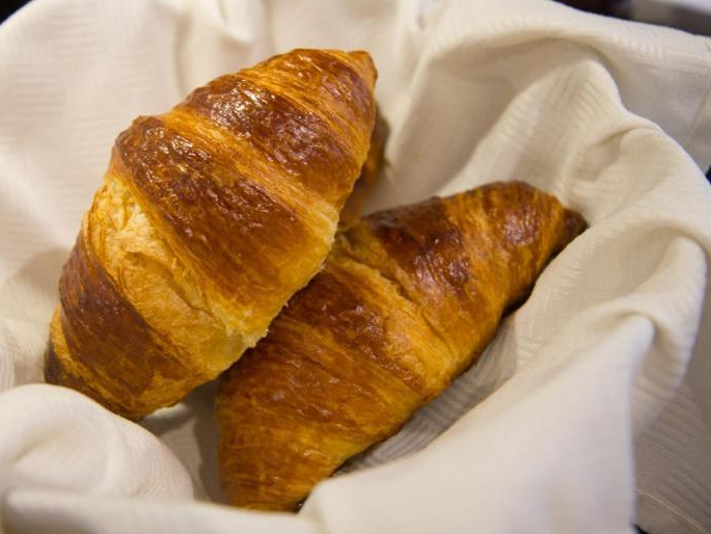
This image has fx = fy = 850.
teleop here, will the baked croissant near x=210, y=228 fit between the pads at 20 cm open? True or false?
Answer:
true
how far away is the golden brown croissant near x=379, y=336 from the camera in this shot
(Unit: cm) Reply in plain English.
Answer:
The golden brown croissant near x=379, y=336 sits about 25.3 cm away.
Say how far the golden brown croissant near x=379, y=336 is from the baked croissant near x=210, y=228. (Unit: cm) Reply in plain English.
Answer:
Around 6.0 cm, point to point.
